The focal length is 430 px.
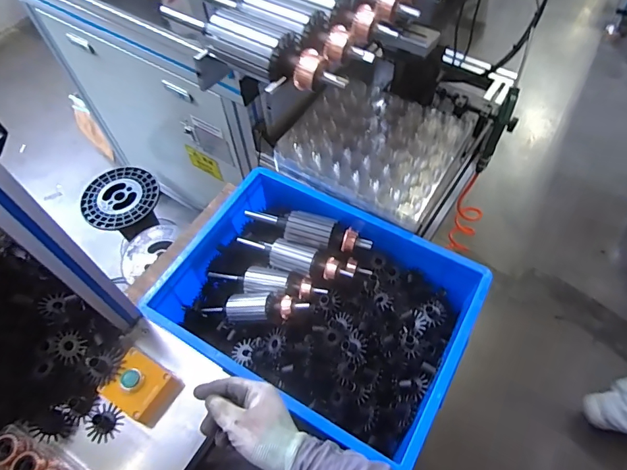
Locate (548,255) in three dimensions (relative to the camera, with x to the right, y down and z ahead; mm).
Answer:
(808, 69, 1489)

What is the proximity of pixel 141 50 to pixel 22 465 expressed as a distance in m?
1.049

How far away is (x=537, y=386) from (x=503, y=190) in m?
0.745

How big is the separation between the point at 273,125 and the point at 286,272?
0.986 feet

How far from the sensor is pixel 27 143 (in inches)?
73.00

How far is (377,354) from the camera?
70.0 centimetres

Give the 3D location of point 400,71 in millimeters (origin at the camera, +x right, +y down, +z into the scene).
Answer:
(181, -342, 907)

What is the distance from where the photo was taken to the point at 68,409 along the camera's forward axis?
605 millimetres

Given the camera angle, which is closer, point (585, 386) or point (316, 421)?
point (316, 421)

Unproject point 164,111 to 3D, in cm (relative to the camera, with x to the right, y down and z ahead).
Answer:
(-47.6, -39.4, 138.4)

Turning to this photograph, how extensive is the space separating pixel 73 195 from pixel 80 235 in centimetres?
19.4

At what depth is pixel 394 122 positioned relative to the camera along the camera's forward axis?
0.853 meters

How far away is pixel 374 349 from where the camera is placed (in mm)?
703

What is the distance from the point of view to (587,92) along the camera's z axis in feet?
5.979

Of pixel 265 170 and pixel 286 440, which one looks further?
pixel 265 170

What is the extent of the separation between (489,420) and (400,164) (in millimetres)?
909

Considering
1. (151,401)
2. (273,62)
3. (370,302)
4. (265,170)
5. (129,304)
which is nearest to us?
(273,62)

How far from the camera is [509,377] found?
1.303 meters

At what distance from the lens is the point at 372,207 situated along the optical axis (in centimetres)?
77.6

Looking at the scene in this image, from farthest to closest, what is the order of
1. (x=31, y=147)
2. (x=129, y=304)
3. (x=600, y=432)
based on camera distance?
(x=31, y=147) → (x=600, y=432) → (x=129, y=304)

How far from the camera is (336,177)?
80.9 cm

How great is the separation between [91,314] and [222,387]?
0.256 m

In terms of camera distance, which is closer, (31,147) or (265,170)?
(265,170)
